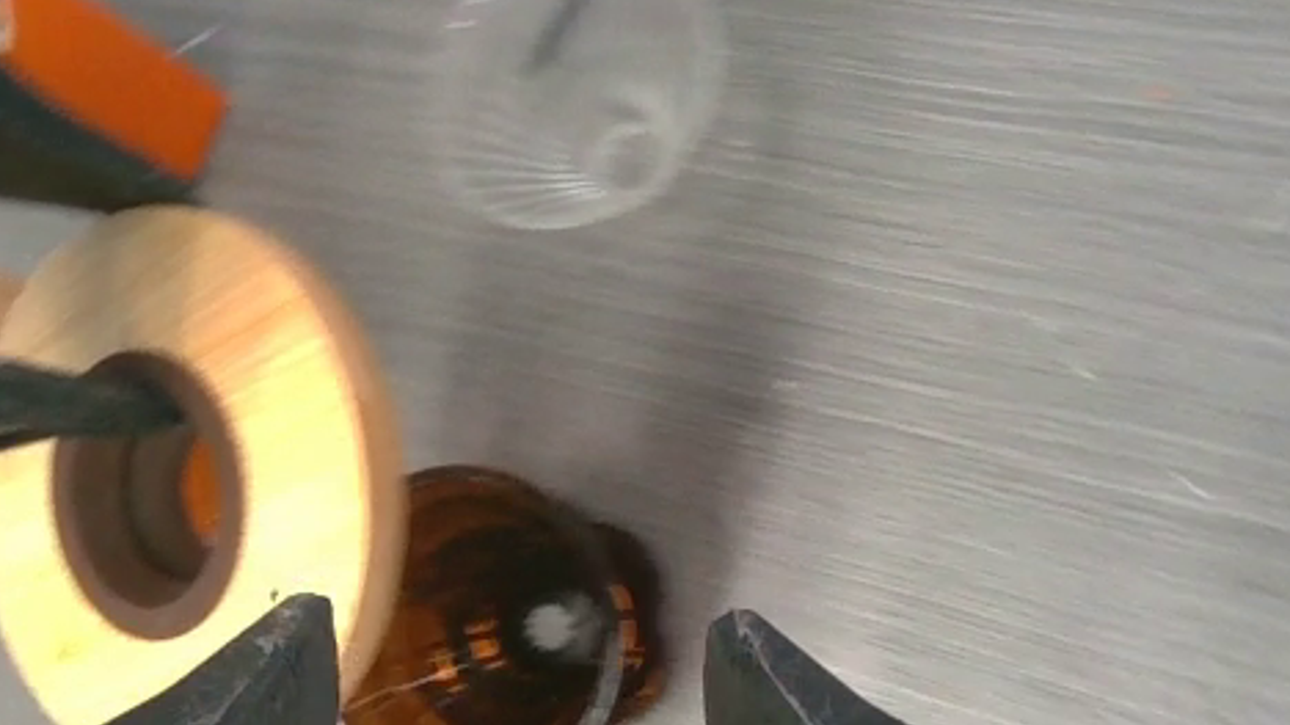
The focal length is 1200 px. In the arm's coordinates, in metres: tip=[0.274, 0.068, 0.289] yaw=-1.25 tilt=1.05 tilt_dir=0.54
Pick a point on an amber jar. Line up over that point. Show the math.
Amber jar: at (519, 660)
Where the gripper would land: (822, 637)
Error right in the image ≈ -0.109 m
Error up in the image ≈ -0.008 m
Image right, in the arm's axes = (cos(yaw), sin(yaw)) = (cos(-1.25), sin(-1.25)) = (0.315, -0.949)
Image up, in the arm's axes = (-sin(yaw), cos(yaw)) = (0.949, 0.315)
Move = error right × image right + error up × image up = -0.109 × (0.315, -0.949) + (-0.008) × (0.949, 0.315) = (-0.042, 0.101) m
Target = tip + move = (0.274, 0.068) + (-0.042, 0.101) = (0.232, 0.169) m
Length of the move = √((-0.042)² + 0.101²) = 0.109 m
Lined up already (within 0.02 m)? 0.109 ≥ 0.02, so no
